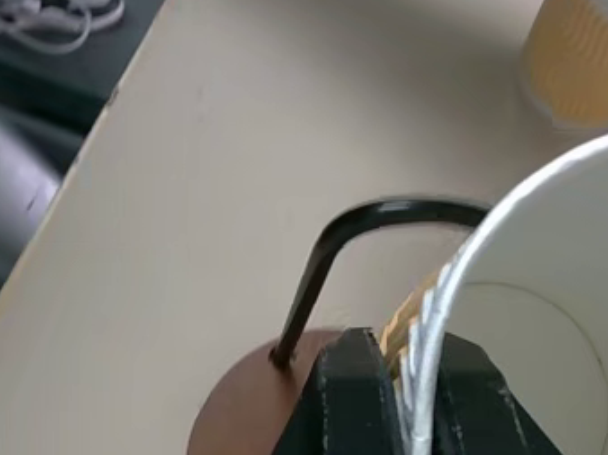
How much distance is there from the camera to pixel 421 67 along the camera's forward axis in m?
0.34

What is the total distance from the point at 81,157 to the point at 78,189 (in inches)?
0.59

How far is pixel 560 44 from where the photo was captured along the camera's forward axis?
0.31 m

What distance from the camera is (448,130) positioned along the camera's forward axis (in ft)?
1.06

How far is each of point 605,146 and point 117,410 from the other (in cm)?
21.5

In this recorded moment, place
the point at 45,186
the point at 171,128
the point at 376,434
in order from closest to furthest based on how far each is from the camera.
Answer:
the point at 376,434
the point at 171,128
the point at 45,186

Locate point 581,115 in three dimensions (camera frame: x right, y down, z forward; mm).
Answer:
(128, -51, 328)

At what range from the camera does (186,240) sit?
0.28 metres

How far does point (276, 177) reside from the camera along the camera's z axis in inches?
11.86

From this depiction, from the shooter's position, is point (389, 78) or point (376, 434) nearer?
point (376, 434)

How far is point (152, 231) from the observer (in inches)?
11.13

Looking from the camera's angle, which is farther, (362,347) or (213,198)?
(213,198)

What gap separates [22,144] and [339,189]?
212mm

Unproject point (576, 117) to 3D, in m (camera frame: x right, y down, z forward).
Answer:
(0.126, -0.050, 0.330)

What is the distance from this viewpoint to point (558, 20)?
30.1 cm

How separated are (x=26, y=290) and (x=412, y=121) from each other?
17.9 cm

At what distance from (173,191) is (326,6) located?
12.4 centimetres

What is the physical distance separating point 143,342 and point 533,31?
21.8 centimetres

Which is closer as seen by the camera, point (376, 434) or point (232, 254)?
point (376, 434)

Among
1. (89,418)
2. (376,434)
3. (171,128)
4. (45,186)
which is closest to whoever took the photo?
(376,434)

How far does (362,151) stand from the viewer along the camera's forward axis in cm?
31.2

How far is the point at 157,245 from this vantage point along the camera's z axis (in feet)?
0.92

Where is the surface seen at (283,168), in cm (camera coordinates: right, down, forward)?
(-0.9, -2.5, 30.4)
